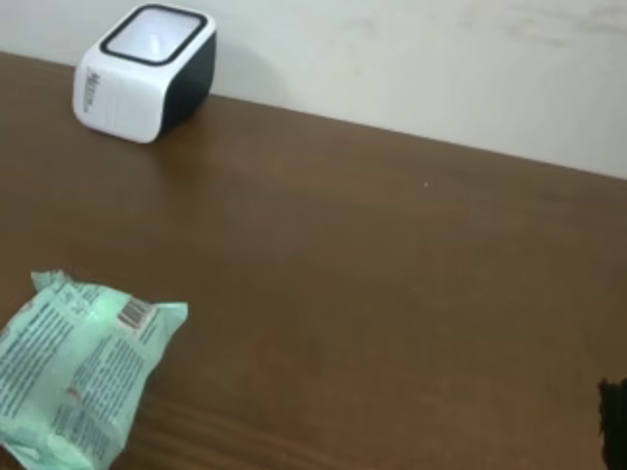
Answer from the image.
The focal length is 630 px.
If the gripper moved a little to the left in this view, would it get closer to the pale green wipes packet located at (74, 354)?
=> Yes.
Should the gripper head left in the camera's view if it wants to get sideways closer to the pale green wipes packet located at (74, 354)?
=> Yes.
